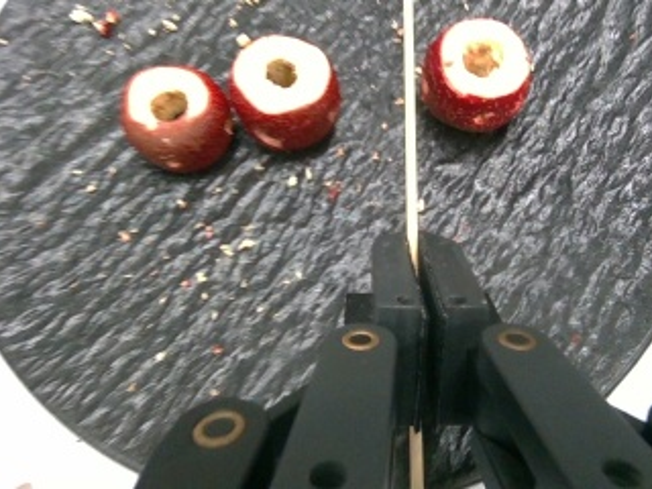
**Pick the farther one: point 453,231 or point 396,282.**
Point 453,231

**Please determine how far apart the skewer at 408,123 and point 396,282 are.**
0.067 meters

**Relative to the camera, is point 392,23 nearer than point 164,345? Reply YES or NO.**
NO

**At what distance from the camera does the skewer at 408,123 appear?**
0.134 meters

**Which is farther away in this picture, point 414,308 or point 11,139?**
Point 11,139

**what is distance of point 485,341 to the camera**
0.068 meters

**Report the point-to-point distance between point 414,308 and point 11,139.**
0.126 meters

